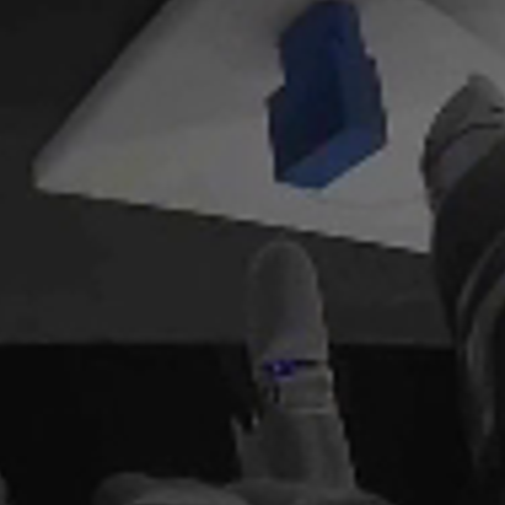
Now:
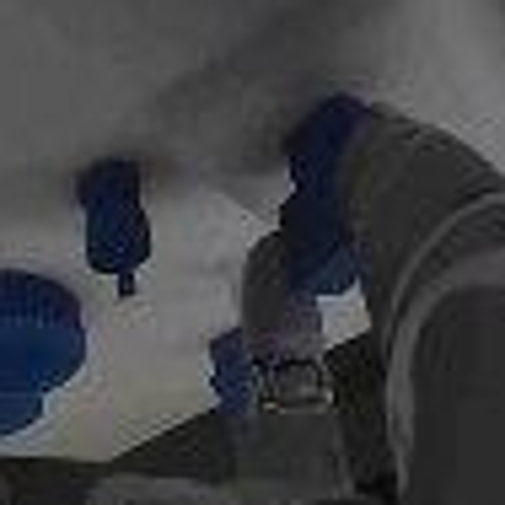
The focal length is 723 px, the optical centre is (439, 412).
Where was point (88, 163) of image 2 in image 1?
out of view
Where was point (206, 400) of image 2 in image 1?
out of view
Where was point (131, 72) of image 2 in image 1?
out of view
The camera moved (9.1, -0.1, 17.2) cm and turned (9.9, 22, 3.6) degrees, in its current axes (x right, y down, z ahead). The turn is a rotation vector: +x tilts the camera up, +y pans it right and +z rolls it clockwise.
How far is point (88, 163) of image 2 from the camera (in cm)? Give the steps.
Match in image 1: out of view, so can't triangulate
Depth ≈ 13.1 cm
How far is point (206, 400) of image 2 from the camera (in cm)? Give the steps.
Match in image 1: out of view, so can't triangulate
Depth ≈ 29.9 cm
